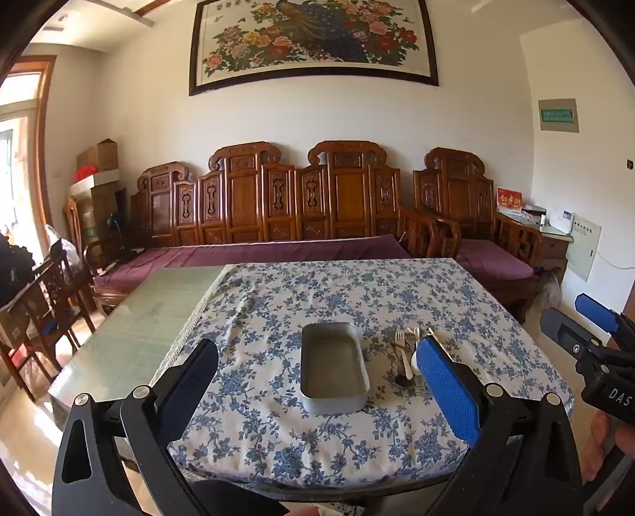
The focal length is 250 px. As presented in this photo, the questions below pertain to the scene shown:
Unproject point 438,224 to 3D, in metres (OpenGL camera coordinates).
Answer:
(0.635, 0.185, -1.179)

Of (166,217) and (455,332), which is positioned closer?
(455,332)

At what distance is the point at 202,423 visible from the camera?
34.1 centimetres

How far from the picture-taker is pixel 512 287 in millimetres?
1058

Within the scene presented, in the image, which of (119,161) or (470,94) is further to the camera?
(119,161)

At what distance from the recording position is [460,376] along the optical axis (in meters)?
0.076

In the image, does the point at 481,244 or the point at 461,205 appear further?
the point at 461,205

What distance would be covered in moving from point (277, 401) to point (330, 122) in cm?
161.7

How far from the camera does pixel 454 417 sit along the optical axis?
69mm

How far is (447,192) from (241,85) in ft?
5.404

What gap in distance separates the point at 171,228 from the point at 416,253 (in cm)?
170.7

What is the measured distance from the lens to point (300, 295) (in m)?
0.761

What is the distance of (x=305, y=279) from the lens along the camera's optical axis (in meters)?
0.854

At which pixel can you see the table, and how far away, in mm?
[358,450], 304 mm

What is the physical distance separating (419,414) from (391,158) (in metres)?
1.580

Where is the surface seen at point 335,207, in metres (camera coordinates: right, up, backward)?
(0.120, 0.334, -1.590)

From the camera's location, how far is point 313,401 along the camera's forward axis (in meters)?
0.360

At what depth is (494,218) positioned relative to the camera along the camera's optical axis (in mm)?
1503
